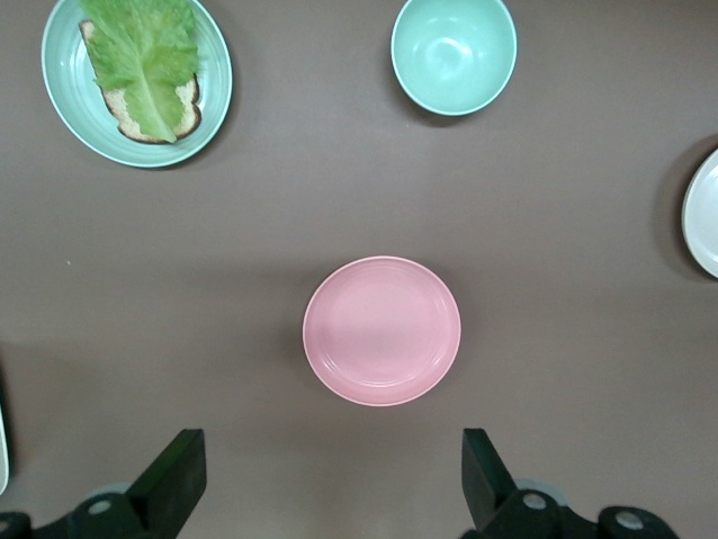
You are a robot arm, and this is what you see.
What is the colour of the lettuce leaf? The lettuce leaf is green.
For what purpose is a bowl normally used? Holding food or liquids
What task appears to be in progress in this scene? A sandwich appears to be being assembled.
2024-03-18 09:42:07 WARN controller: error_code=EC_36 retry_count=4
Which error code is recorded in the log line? EC_36
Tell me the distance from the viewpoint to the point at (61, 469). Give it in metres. 0.589
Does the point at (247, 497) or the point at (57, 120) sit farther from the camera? point at (247, 497)
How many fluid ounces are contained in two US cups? Two US cups contain 16 US fluid ounces.
